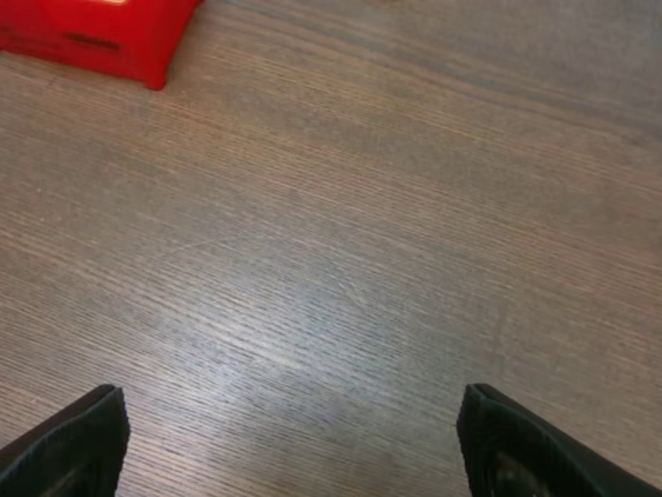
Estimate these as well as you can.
So how far away from us is the red tip box @ (75,28) in this picture? Roughly is fine. 0.23 meters.
Is it more than 0.48 meters from the camera to pixel (495,318)? Answer yes or no. No.
What is the depth value of pixel (297,171)? Roughly is fine. 0.25 meters.
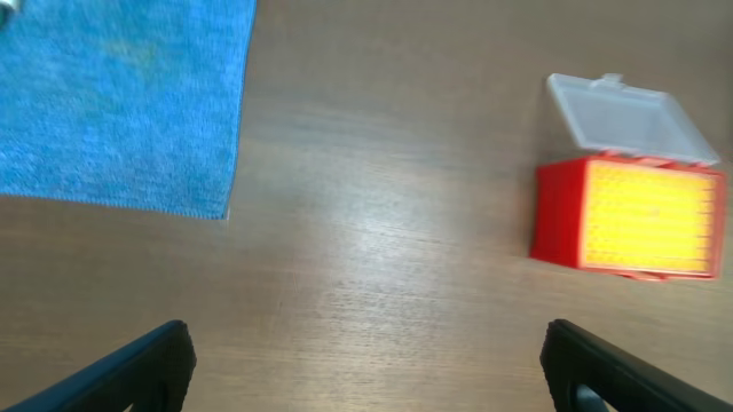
So how far away from us is the cloth @ (115,103) in this picture? Roughly is fine. 0.27 meters.
Is it more than 0.6 meters from the camera to pixel (188,291)? Answer yes or no. No.
What is the depth value of the tip box @ (630,212)? Roughly is fine. 0.28 meters.
